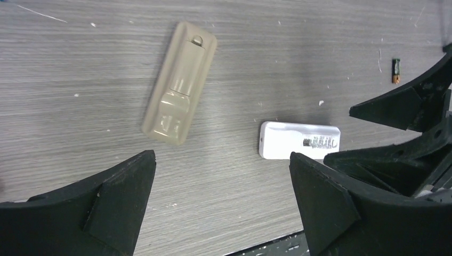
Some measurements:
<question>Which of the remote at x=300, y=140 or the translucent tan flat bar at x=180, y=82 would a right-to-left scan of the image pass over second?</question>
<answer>the translucent tan flat bar</answer>
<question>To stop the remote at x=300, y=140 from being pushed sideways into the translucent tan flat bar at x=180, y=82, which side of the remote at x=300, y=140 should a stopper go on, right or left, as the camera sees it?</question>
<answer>left</answer>
